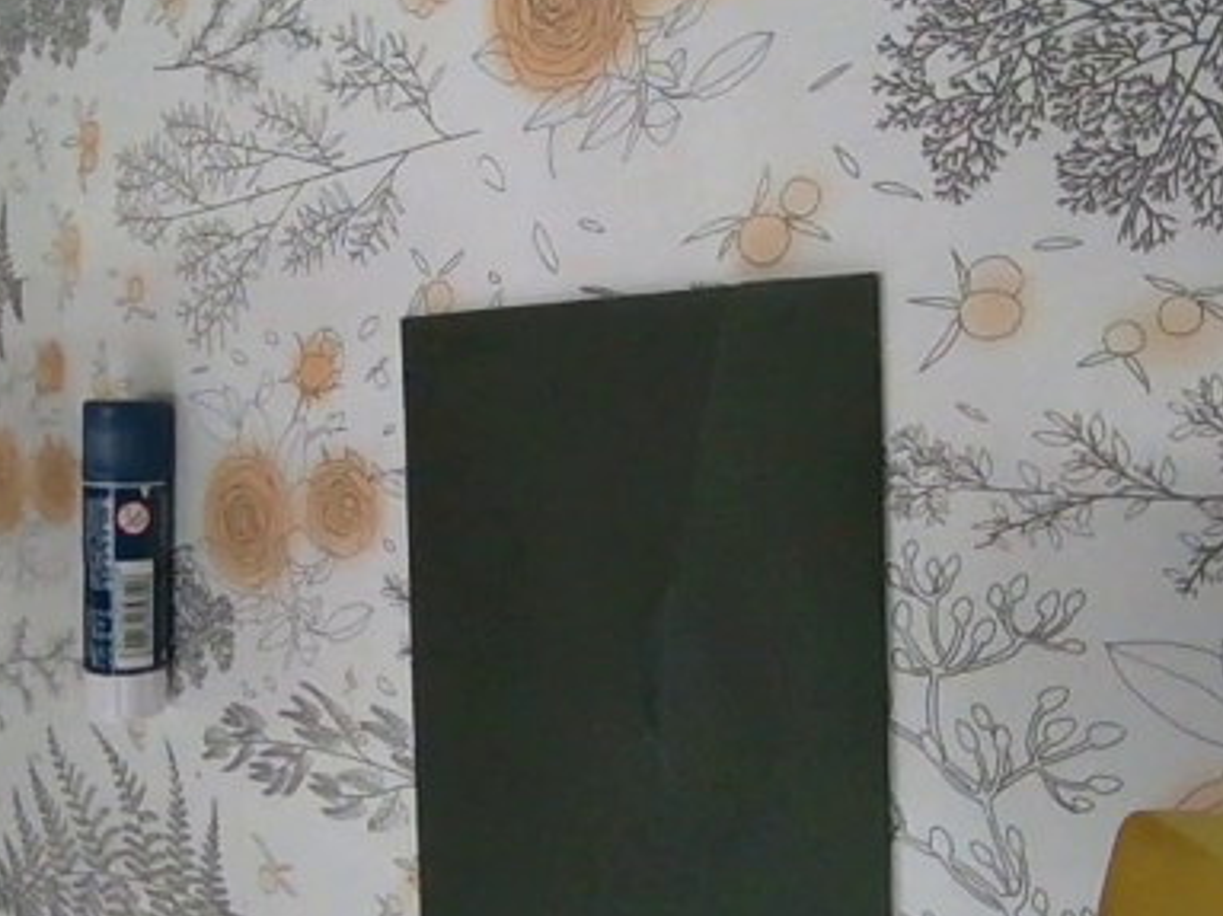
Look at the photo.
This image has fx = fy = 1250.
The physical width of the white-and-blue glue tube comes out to 2.5 centimeters.
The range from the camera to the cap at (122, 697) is 38.2 centimeters.
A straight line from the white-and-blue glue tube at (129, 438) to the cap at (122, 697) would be 8.0 centimeters long.
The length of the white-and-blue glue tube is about 9.8 centimeters.
